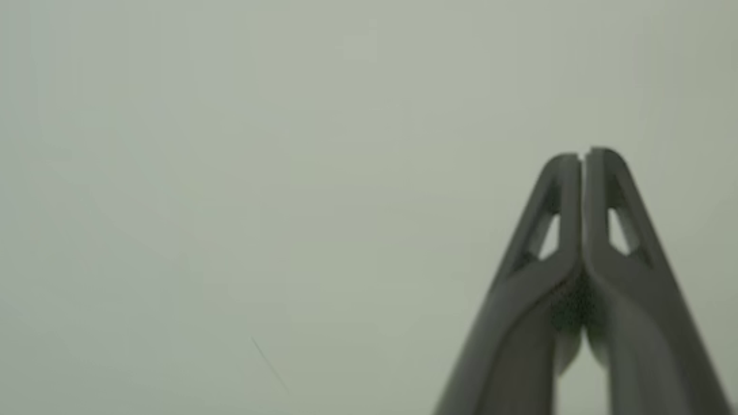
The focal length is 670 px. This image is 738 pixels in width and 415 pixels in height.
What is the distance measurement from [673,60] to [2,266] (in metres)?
0.68

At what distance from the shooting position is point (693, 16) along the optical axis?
50.6cm

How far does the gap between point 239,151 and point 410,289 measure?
0.23 meters

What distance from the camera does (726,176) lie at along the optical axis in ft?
1.98

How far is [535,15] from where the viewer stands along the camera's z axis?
528mm

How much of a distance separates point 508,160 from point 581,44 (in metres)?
0.14

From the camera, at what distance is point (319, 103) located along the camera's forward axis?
0.61m

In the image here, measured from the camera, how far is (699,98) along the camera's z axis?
55.3cm

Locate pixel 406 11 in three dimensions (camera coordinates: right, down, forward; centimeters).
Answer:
(2.9, -15.7, 54.3)

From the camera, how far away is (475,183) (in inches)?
25.35

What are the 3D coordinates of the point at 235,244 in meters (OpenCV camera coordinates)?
(-0.125, 0.035, 0.723)

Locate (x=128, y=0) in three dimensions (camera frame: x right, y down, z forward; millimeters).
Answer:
(-183, -162, 572)

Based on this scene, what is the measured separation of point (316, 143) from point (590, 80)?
0.25m

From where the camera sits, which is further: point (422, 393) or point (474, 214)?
point (422, 393)

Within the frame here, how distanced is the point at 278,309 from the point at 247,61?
0.29 meters

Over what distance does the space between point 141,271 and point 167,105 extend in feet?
0.67

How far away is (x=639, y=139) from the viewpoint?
59.0 centimetres

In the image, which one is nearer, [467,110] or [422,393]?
[467,110]

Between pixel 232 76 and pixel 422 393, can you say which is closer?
pixel 232 76

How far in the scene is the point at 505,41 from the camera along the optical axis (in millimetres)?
547

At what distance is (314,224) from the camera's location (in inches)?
27.33
